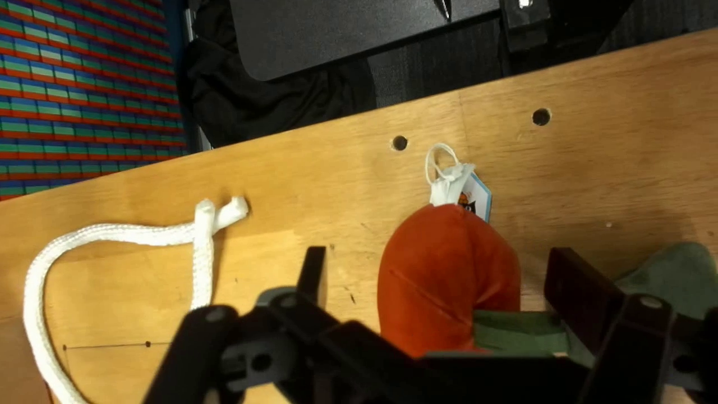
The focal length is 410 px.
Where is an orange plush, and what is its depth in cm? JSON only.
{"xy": [443, 252], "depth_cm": 17.8}
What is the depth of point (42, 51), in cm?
90.2
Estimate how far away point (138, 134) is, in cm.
111.2
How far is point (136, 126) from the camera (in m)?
1.108
